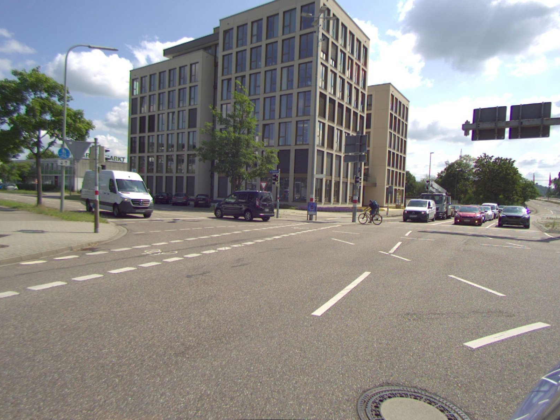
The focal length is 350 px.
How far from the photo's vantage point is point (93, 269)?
21.7ft

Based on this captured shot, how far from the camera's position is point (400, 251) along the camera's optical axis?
32.9 ft

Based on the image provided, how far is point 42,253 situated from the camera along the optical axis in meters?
7.78

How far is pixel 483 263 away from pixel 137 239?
9.81 m

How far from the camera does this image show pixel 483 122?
19.6 metres

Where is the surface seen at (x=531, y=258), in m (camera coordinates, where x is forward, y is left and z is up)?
(9.77, -6.96, -1.28)

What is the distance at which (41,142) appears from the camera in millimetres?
21719

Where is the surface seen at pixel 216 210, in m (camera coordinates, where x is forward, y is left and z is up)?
(22.75, 4.17, -0.05)

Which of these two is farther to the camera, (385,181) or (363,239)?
(385,181)

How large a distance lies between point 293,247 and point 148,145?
193ft

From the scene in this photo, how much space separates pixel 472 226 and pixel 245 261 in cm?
1980

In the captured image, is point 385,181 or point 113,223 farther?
point 385,181

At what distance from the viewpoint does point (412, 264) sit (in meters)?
8.15

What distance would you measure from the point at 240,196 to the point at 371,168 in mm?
51489

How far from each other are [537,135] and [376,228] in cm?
996

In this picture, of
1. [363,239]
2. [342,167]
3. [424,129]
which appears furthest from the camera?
[424,129]

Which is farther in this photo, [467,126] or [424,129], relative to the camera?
[424,129]

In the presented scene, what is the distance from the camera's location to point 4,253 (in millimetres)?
7366

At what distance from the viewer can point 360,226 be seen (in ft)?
64.7

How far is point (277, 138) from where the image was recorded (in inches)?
1808

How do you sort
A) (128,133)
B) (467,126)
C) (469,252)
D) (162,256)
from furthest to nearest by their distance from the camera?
(128,133) → (467,126) → (469,252) → (162,256)

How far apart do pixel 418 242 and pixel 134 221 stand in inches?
524

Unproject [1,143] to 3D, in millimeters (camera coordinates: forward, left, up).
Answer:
(18668, 15237, 3484)
